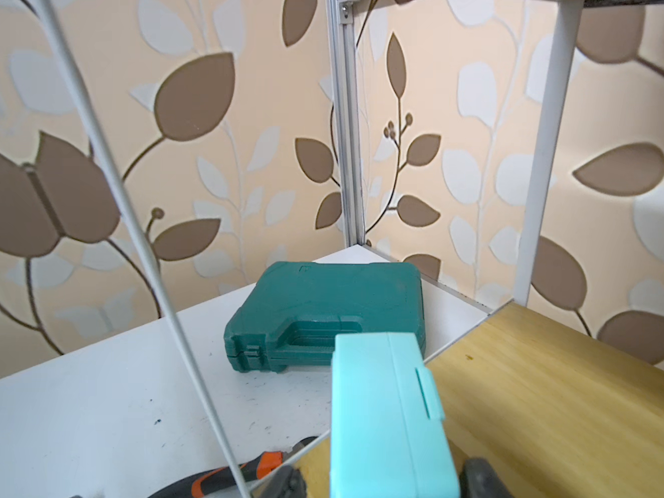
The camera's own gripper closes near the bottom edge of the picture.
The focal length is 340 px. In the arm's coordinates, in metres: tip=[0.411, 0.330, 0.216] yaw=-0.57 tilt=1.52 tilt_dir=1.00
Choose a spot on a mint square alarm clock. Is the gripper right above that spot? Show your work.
Mint square alarm clock: at (387, 457)
Spot straight below the gripper: (379, 484)
Error right in the picture: about 0.002 m
Error up in the picture: about -0.003 m
Picture right, in the arm's axes = (cos(yaw), sin(yaw)) = (cos(-0.57), sin(-0.57)) = (0.842, -0.540)
Picture up, in the arm's axes = (-sin(yaw), cos(yaw)) = (0.540, 0.842)
Move = error right * picture right + error up * picture up = 0.002 * (0.842, -0.540) + (-0.003) * (0.540, 0.842) = (0.000, -0.004) m
New position = tip + move = (0.411, 0.330) + (0.000, -0.004) = (0.411, 0.326) m
Distance to move = sqrt(0.000^2 + (-0.004)^2) = 0.004 m
Lined up (within 0.02 m)? 0.004 < 0.02, so yes
